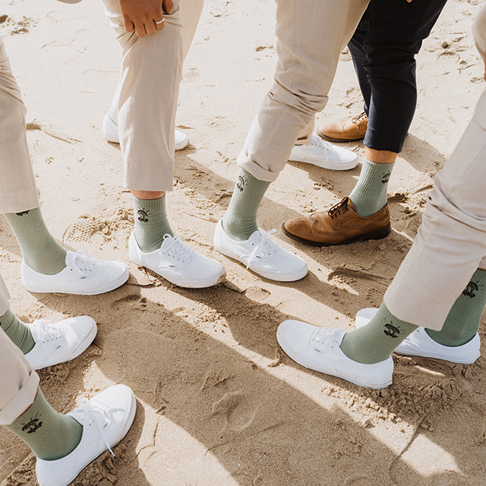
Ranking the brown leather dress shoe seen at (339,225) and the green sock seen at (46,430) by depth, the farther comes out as the brown leather dress shoe.
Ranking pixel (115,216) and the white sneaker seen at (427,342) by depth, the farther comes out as pixel (115,216).
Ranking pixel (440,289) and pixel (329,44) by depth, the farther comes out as pixel (329,44).
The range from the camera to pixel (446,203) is 3.0 ft.
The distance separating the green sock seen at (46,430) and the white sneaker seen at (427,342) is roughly 2.8 ft.
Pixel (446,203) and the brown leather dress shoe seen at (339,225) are 2.1 ft apart.
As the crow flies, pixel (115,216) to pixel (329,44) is 2.7 ft.
